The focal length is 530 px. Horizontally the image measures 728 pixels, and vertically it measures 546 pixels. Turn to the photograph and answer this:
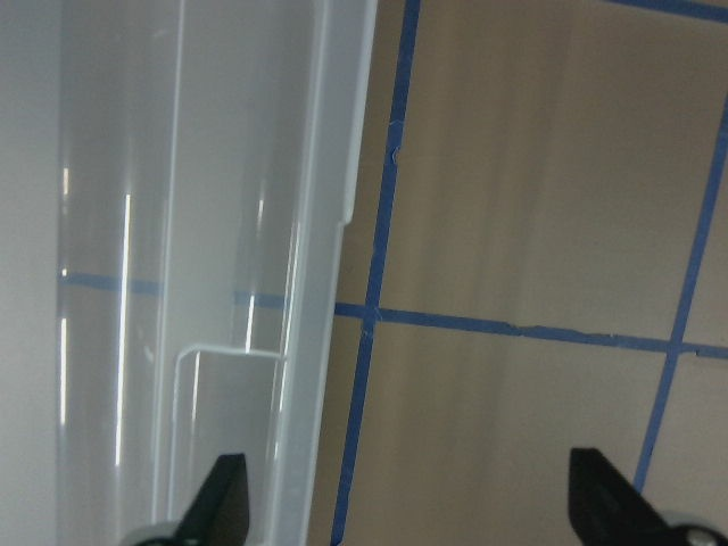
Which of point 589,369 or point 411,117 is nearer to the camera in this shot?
point 411,117

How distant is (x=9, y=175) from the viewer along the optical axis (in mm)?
350

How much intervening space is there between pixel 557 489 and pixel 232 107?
0.386 meters

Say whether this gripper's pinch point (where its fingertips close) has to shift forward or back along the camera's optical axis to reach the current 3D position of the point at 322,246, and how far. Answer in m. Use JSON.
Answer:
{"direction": "forward", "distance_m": 0.070}

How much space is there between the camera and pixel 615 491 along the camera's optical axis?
0.394ft

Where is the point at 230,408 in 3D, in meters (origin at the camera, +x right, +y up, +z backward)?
(-0.105, -0.105, -0.395)

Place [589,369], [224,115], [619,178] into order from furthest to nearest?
[589,369]
[619,178]
[224,115]

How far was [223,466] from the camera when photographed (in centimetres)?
13.6

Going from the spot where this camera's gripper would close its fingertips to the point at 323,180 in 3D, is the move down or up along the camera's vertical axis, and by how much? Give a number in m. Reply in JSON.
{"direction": "up", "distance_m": 0.098}

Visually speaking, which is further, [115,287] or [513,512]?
[513,512]

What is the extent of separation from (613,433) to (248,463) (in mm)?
290

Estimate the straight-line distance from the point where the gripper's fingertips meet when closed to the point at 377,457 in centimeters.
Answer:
26.7

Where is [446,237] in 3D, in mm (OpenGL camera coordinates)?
(55, 23, -380)

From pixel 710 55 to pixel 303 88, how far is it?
286mm

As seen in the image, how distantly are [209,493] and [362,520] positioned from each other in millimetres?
336

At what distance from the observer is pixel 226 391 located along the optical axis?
1.286ft

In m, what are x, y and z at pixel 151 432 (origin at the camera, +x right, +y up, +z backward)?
(-0.164, -0.123, -0.394)

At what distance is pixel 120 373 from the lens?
383 millimetres

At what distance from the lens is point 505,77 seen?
0.361 m

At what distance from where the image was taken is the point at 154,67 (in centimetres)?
34.3

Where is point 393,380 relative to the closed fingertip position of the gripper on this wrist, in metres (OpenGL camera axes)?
(0.006, -0.024, -0.240)

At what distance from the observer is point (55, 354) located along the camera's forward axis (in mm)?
377

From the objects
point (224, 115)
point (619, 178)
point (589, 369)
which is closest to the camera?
point (224, 115)

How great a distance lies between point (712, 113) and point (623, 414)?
0.776 ft

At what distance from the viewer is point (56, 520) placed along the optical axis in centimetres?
40.2

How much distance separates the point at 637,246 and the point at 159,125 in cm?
35.1
